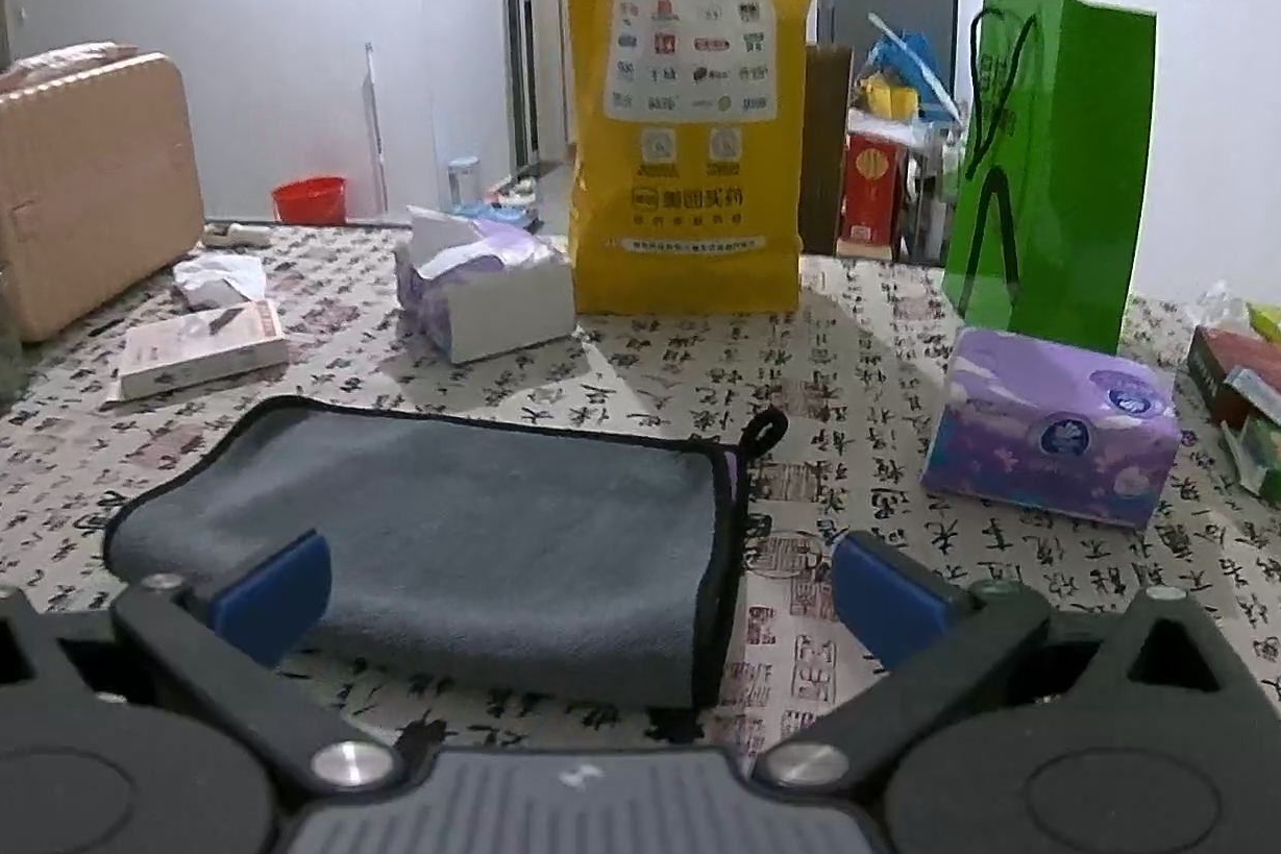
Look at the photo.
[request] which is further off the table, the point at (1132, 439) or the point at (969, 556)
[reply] point at (1132, 439)
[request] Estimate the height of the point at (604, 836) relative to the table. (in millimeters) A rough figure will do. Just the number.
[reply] 194
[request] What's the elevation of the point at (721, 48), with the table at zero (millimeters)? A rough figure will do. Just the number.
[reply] 212
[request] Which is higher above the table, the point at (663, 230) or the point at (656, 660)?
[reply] point at (663, 230)
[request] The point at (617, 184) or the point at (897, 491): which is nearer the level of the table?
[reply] point at (897, 491)
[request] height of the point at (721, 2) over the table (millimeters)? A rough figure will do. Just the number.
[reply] 244
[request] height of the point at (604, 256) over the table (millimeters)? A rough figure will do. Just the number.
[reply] 54
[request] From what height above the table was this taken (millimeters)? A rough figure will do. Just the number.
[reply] 246
